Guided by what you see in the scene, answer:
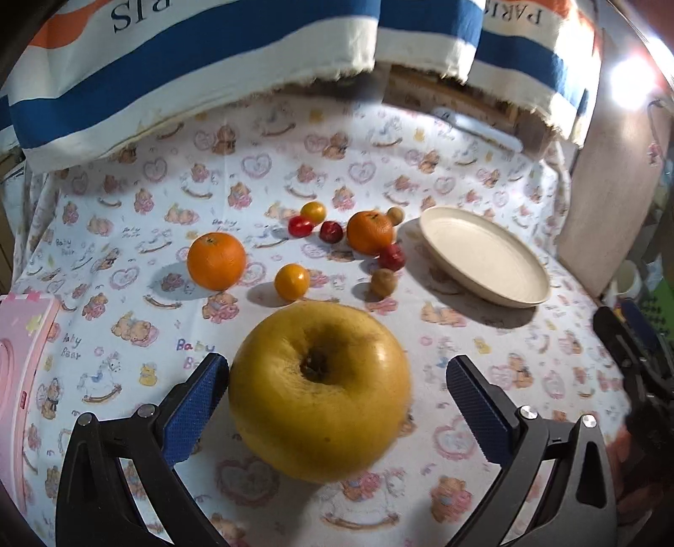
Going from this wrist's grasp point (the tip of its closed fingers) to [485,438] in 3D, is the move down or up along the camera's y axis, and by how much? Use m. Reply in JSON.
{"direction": "down", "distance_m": 0.020}

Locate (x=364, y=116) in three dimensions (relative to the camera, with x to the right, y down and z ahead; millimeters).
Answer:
(34, -191, 256)

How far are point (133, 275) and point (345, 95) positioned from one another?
304 millimetres

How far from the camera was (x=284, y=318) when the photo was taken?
0.104m

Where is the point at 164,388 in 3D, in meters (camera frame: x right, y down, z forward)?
(-0.111, 0.070, 0.131)

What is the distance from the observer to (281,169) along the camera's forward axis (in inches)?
11.27

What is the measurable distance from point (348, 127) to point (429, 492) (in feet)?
1.126

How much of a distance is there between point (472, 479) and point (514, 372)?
10.6 cm

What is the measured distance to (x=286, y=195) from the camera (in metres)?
0.307

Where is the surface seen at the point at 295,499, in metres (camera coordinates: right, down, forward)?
(-0.022, 0.117, 0.100)

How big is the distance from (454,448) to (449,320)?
11.5 cm

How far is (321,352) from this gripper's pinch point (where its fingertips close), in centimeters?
3.3

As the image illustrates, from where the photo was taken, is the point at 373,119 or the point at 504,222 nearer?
the point at 373,119

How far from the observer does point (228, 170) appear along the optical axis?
27.0cm

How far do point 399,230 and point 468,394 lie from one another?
0.259 m

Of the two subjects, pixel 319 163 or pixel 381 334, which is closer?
pixel 381 334

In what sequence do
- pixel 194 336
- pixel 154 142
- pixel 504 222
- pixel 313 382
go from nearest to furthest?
pixel 313 382 < pixel 194 336 < pixel 154 142 < pixel 504 222

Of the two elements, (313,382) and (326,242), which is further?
(326,242)

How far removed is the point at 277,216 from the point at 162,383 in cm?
22.7

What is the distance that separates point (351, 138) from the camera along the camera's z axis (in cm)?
27.4

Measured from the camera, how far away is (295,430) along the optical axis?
7.4 cm

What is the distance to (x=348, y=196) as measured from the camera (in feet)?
1.070

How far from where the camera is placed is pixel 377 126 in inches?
10.49

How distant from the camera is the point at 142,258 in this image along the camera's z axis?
8.43 inches

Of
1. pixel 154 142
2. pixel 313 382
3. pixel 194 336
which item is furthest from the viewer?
pixel 154 142

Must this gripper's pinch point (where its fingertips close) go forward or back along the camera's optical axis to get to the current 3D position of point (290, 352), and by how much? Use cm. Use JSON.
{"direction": "back", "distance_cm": 3.4}

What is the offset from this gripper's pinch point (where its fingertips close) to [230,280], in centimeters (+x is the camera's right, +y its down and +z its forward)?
(-8.4, -3.5, 6.4)
